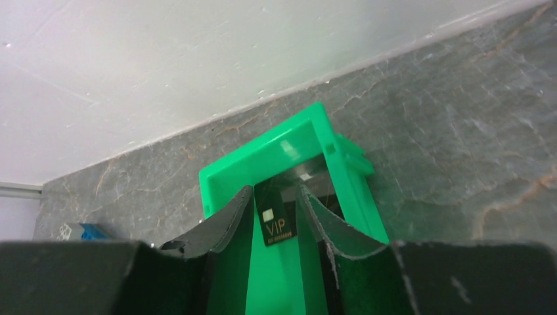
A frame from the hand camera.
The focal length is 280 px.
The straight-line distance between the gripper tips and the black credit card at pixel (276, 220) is 105 mm.
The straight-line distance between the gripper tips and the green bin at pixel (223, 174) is 91 mm.
